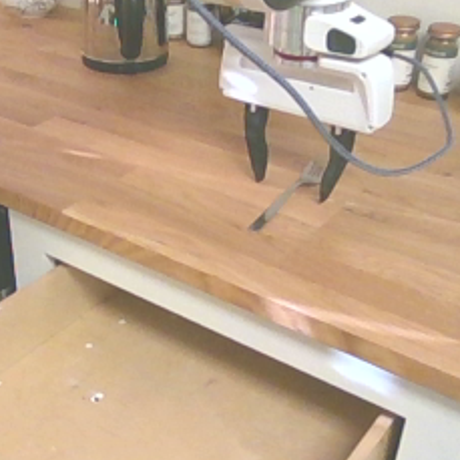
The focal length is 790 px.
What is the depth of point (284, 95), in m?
0.845
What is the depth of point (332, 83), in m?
0.801
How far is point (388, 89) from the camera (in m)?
0.777
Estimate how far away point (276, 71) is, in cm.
84.3
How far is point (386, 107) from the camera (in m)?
0.783
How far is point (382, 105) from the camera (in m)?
0.776
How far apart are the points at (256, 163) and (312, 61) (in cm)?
15.5
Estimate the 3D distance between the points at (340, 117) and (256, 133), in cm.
11.8
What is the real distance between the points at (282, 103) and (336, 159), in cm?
8.4
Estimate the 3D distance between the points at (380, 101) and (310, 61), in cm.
8.3
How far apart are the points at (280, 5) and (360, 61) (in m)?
0.114
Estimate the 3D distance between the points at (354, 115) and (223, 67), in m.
0.167
